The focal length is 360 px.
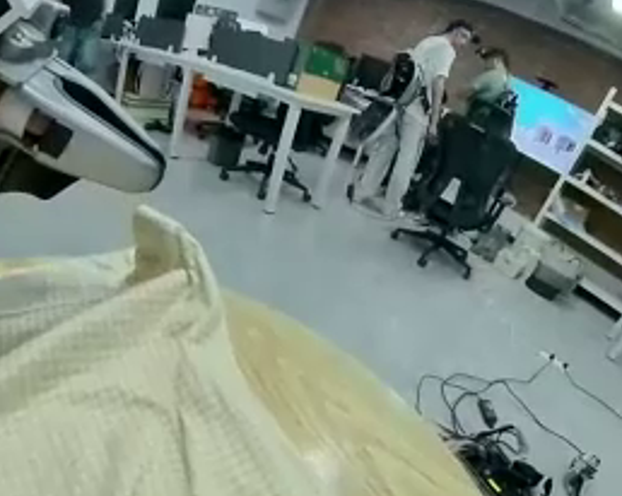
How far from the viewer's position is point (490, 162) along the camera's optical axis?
2.129 metres

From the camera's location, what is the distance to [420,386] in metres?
1.348

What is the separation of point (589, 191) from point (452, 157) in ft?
6.281

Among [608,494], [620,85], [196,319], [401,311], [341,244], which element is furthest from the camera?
[620,85]

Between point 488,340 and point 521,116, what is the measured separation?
9.187 ft

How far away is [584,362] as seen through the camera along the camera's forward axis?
1.872 m

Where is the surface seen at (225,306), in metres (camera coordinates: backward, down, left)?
(-0.300, 0.045, 0.069)

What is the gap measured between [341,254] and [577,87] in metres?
3.385

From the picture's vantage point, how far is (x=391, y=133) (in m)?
3.064

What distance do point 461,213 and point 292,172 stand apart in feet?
4.625

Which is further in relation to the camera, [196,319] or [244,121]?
[244,121]

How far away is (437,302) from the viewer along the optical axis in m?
2.058

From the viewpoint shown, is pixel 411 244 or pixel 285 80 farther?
pixel 411 244

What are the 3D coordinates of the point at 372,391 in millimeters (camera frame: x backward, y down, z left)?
(-251, 104, -42)

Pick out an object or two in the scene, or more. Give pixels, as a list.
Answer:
- pants (22,434)

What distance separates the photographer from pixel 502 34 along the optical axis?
3.804m

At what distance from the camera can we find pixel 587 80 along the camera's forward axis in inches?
128.01

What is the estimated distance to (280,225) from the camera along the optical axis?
245.7 cm
